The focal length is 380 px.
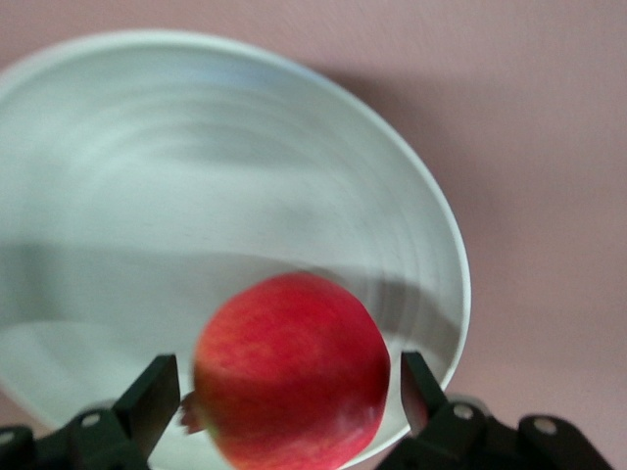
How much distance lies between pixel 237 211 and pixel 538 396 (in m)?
0.190

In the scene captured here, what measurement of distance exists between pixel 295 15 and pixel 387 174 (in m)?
0.069

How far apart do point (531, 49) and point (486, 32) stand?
1.8 centimetres

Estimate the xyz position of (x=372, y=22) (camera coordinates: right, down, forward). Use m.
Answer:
(0.021, -0.079, 0.138)

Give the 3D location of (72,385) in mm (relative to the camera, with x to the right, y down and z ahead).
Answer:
(-132, 81, 204)

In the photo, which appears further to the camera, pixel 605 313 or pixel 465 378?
pixel 465 378

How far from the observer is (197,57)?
136 millimetres

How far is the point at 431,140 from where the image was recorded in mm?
154

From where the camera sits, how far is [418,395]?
0.125 meters

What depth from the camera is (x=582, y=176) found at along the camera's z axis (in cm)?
15.6

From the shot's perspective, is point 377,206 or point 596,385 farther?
point 596,385

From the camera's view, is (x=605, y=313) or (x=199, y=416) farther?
(x=605, y=313)

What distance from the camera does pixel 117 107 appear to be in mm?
148

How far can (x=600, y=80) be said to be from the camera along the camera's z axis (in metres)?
0.141

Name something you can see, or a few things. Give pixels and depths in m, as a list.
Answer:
- green plate (117, 175): 0.163 m
- apple (292, 371): 0.125 m

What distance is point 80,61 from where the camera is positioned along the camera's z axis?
135 millimetres

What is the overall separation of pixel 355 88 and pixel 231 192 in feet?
0.219

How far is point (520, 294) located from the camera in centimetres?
18.1
